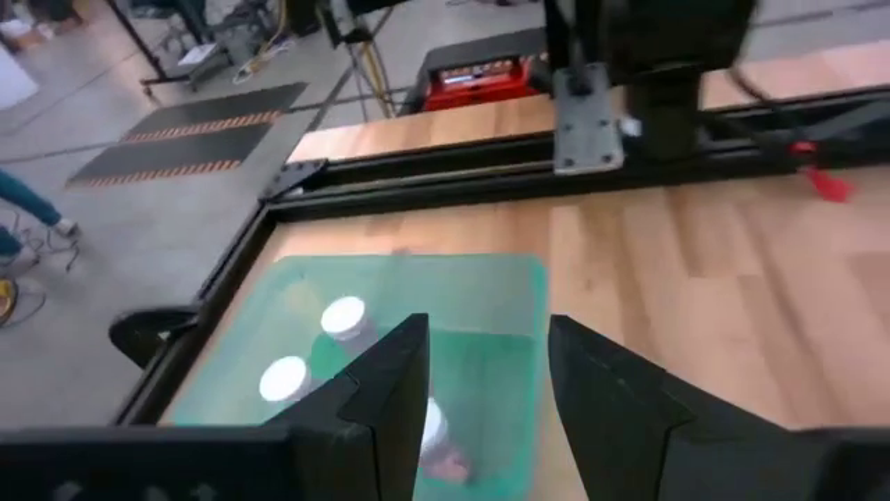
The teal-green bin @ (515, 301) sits 161 mm from the gripper's fingertips.
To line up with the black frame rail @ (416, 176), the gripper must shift left.
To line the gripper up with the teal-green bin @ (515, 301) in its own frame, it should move 29 mm to the right and 62 mm down.
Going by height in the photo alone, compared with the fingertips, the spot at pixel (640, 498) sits lower.
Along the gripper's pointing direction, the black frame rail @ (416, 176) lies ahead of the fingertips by 345 mm.
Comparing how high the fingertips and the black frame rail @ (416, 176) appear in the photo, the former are lower.
